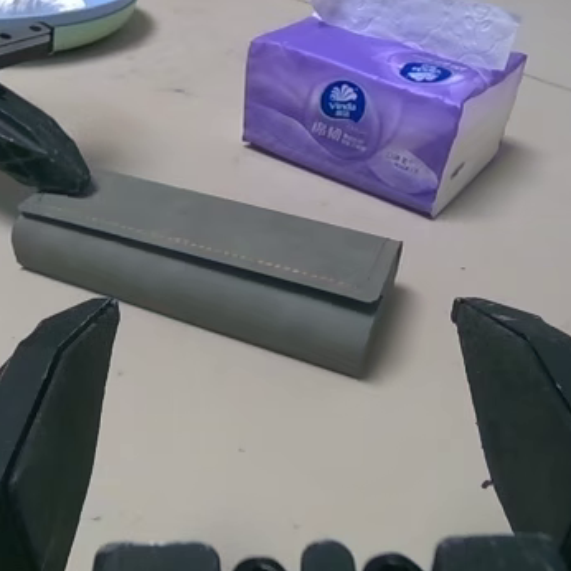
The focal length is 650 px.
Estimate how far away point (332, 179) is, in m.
0.371
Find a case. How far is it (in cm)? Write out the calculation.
Pixel: (212, 276)
Opposite edges: (21, 203), (383, 311)
Span in the image = √((383 - 21)² + (311 - 203)²) = 378 px
Actual span ≈ 15.6 cm
Distance from the camera = focal length · actual span / span in the image = 650 · 15.6 / 378 = 26.8 cm
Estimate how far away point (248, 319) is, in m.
0.247
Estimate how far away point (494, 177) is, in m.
0.379
